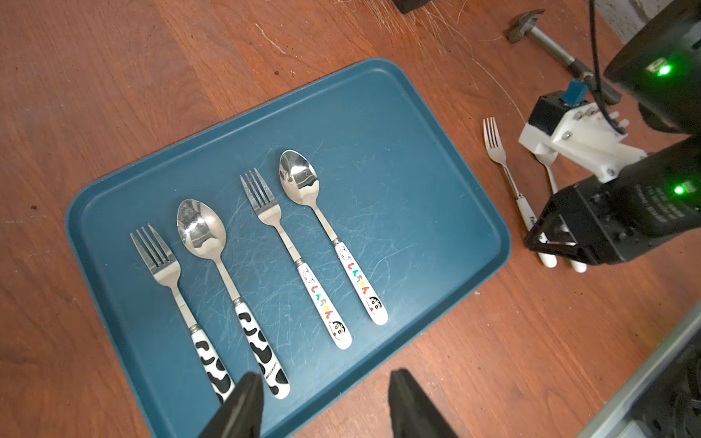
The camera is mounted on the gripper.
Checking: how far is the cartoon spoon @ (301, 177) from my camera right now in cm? Depth: 26.6cm.
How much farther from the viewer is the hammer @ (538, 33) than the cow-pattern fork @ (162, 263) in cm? The hammer @ (538, 33) is farther by 16.5cm.
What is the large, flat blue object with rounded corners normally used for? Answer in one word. Carrying
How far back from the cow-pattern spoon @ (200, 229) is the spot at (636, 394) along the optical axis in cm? By about 7.7cm.
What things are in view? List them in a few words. Tray, forks, spoons, hammer, robot parts, wooden surface
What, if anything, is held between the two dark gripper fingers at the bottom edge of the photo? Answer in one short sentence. The gripper fingers are open and holding nothing.
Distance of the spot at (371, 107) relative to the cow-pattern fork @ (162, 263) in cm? Looks like 26.3cm.
